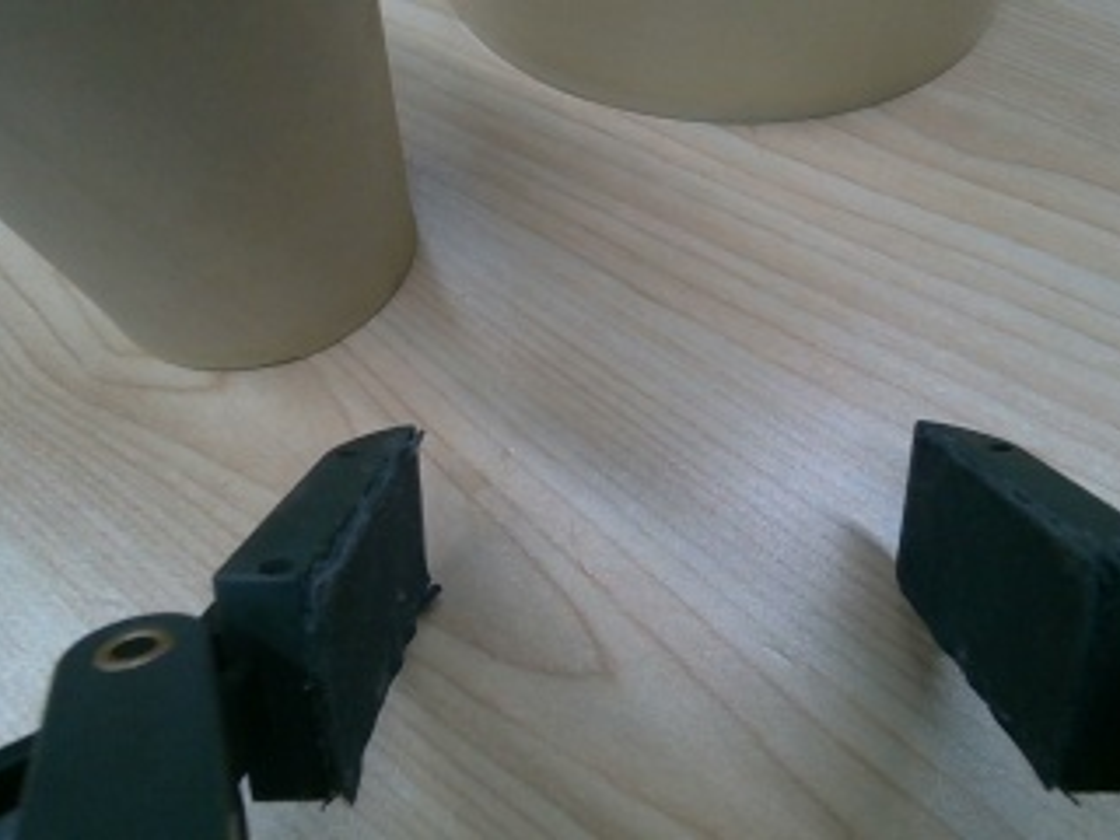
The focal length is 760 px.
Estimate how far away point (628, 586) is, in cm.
10.5
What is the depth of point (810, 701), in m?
0.097
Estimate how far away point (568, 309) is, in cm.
12.9
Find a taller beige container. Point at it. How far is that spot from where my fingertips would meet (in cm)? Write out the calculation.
Where the fingertips would meet: at (656, 478), depth ≈ 11.2 cm
Taller beige container: at (705, 61), depth ≈ 14.1 cm
Ahead = object depth - fingertip depth = 14.1 - 11.2 = 2.9 cm
Right of the fingertips ≈ 1.1 cm
Down from the fingertips ≈ -7.5 cm
Straight-line distance = √(ahead² + right² + down²) = √(2.9² + 1.1² + (-7.5)²) = 8.1 cm
